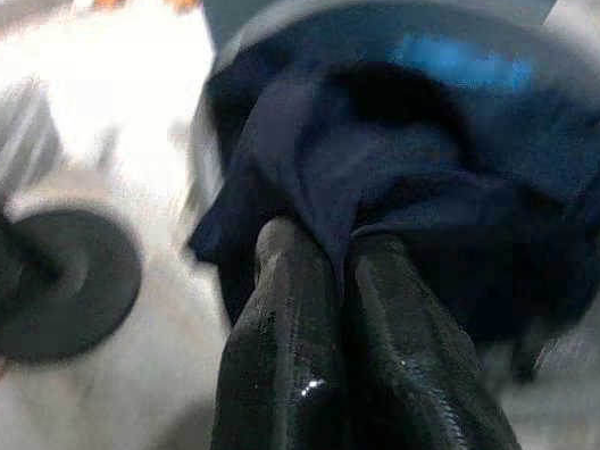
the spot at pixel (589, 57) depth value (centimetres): 33
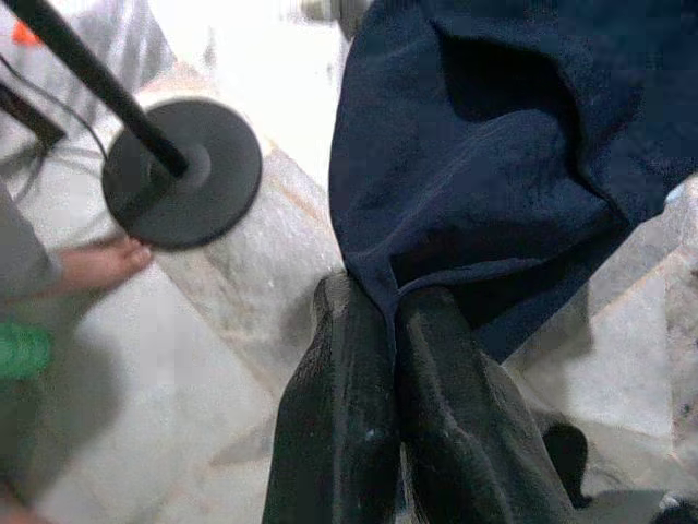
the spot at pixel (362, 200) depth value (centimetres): 10
